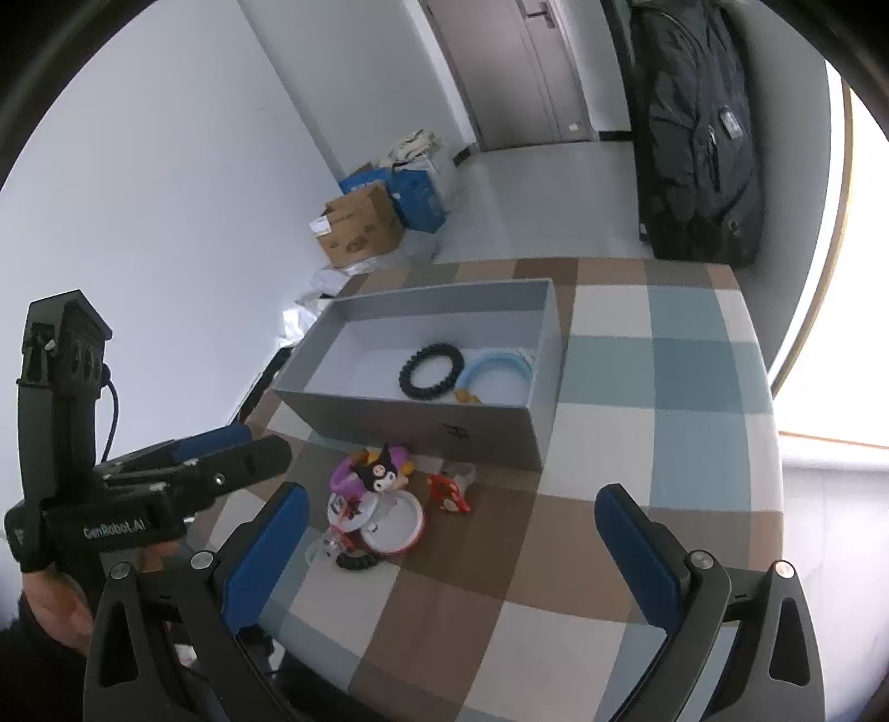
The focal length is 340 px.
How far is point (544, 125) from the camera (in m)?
1.81
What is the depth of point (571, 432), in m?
0.20
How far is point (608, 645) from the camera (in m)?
0.12
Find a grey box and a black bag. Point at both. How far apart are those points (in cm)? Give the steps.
Grey box: pixel (338, 379), depth ≈ 28.2 cm
Black bag: pixel (699, 166), depth ≈ 26.4 cm
Offset across the image ≈ 46.6 cm
Depth offset = 28.2 − 26.4 = 1.8 cm
Straight-line distance = √(offset across the image² + depth offset²) = √(46.6² + 1.8²) = 46.6 cm
